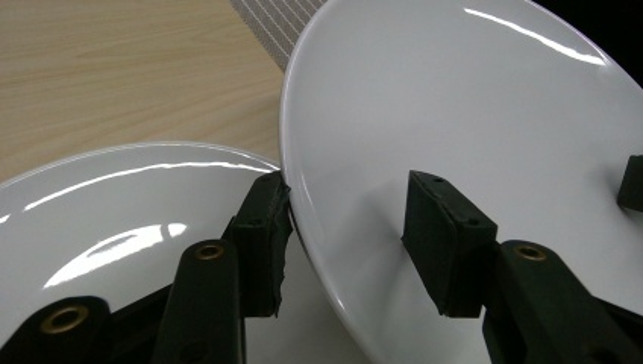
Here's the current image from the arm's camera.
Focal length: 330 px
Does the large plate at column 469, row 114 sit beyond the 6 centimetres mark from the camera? yes
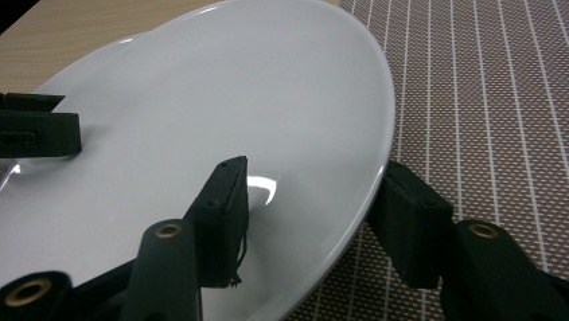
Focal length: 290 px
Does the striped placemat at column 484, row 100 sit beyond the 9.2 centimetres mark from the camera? yes
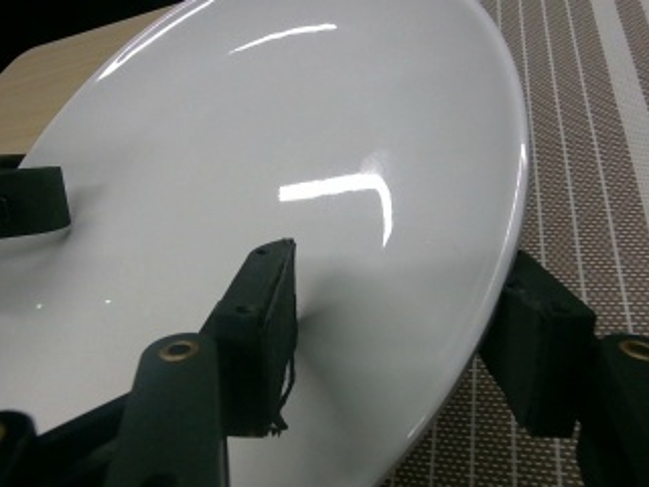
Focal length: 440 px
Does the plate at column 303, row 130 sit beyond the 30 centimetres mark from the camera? no
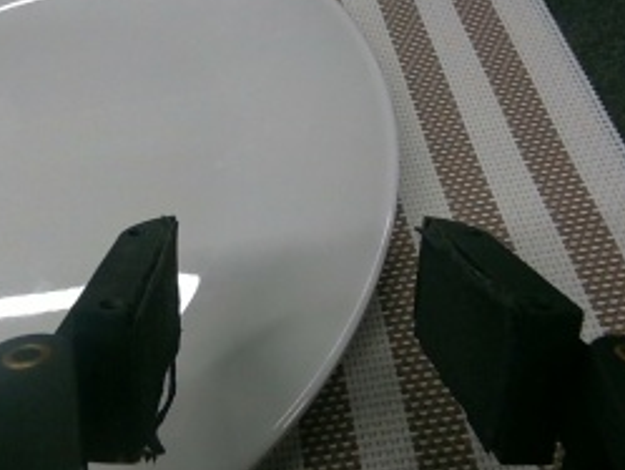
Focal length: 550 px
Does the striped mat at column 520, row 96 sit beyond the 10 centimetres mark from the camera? yes
